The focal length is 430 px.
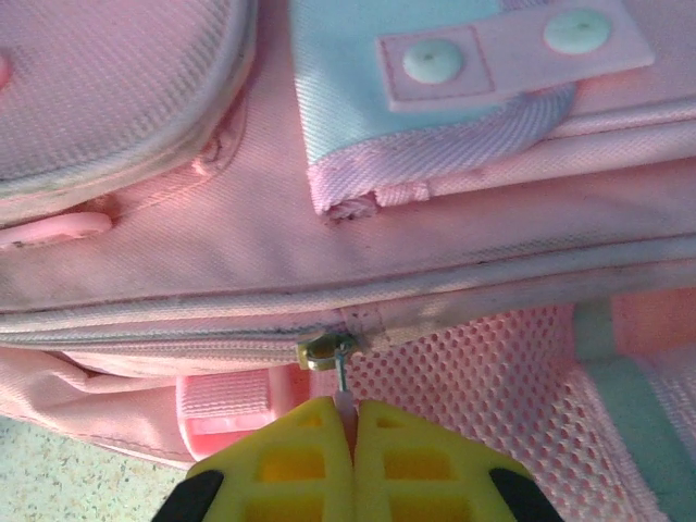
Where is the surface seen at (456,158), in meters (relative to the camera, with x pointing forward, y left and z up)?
(0.083, -0.021, 0.021)

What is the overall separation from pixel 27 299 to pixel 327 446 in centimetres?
9.0

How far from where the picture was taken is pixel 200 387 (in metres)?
0.11

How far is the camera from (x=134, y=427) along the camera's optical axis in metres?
0.13

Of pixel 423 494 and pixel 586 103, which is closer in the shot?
pixel 423 494

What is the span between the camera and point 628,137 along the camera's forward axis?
8.5cm

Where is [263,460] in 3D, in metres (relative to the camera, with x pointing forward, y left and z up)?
(0.069, 0.014, -0.032)

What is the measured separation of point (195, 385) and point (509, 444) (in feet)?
0.27

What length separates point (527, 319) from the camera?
4.08 inches

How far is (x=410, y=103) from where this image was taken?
0.09 m

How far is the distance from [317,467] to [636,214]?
83 millimetres

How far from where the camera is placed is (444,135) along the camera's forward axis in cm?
8.5

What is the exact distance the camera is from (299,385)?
0.11 m

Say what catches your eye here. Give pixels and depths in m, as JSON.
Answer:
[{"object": "brass slider", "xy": [324, 351], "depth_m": 0.095}]

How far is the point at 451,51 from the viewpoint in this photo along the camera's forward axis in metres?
0.09

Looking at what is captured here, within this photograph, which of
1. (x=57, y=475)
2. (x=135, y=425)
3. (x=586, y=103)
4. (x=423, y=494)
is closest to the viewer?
(x=423, y=494)

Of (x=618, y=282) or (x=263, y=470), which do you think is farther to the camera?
(x=618, y=282)

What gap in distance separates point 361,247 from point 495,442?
0.06m
